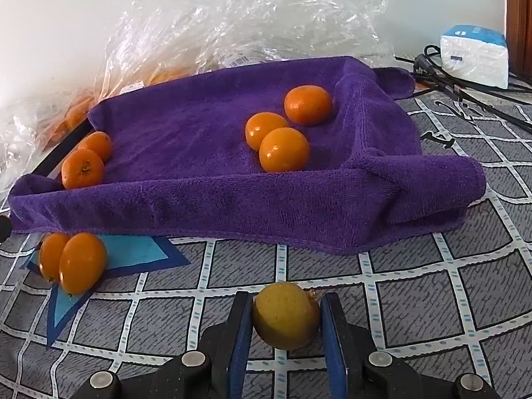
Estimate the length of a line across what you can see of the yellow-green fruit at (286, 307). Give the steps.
True size ≈ 2.5 cm
Edges: (283, 349), (289, 282)
Size in pixels = √((289 - 283)² + (349 - 282)²) = 67 px
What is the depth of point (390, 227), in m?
0.151
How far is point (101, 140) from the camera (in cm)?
26.1
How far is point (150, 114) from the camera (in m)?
0.330
